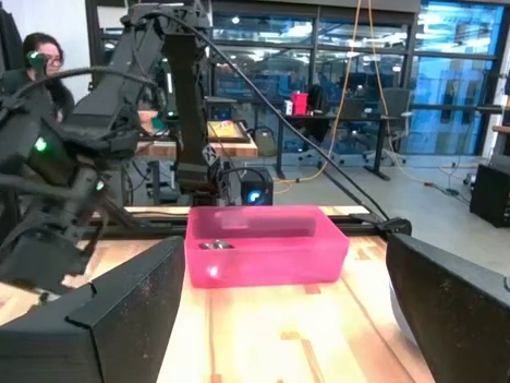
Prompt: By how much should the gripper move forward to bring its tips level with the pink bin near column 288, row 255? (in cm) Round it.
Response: About 37 centimeters

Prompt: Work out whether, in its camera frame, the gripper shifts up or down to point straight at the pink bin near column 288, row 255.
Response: Down

